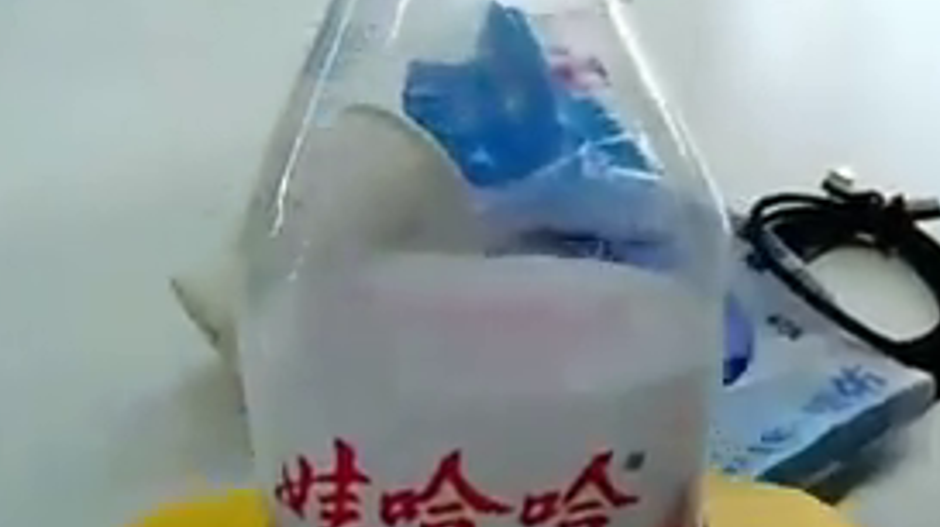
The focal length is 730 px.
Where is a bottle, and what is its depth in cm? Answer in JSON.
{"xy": [480, 246], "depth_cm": 6.9}
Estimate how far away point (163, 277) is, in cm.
27.7
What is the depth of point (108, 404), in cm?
21.6
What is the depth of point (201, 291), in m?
0.238
